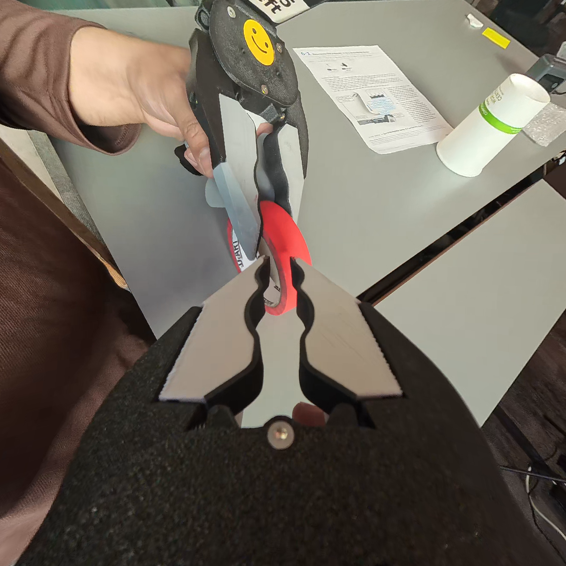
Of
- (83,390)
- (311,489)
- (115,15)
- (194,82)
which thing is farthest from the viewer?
(115,15)

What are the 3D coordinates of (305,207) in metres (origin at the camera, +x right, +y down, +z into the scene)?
(0.029, -0.097, 0.304)

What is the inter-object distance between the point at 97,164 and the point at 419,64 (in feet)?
2.199

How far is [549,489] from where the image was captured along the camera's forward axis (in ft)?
3.917

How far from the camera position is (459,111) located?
18.97 inches

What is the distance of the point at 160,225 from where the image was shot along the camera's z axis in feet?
0.833

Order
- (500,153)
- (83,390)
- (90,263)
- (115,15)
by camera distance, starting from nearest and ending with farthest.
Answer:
(83,390) → (90,263) → (115,15) → (500,153)

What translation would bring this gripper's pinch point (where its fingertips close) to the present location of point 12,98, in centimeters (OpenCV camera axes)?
(-23.2, -14.4, 5.1)

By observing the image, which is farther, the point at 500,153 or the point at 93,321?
the point at 500,153

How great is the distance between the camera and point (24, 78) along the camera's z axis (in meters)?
0.192

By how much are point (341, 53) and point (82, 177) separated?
521 mm

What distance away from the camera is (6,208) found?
0.158 meters

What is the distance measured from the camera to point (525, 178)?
1.493 feet

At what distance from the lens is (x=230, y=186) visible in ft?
0.496

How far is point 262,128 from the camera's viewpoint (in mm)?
190

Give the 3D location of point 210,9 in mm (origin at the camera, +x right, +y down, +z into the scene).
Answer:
(-43, -161, 140)

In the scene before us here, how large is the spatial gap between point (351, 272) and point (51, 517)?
27.4 centimetres

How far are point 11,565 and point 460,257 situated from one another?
0.556 meters

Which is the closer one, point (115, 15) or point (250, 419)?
point (250, 419)

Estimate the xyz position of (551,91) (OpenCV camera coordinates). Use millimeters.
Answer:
(669, -477, 590)

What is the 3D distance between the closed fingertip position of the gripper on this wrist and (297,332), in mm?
110

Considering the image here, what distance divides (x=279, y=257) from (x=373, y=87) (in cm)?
48.7

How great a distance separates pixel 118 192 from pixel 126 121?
0.072 metres

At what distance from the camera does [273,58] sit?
16.8cm

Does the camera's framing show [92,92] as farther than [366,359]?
Yes

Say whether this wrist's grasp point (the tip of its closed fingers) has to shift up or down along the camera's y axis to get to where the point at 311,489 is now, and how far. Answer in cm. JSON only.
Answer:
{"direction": "down", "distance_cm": 5.2}

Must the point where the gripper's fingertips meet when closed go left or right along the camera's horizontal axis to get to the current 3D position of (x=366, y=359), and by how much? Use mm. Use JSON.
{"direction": "right", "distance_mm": 26}
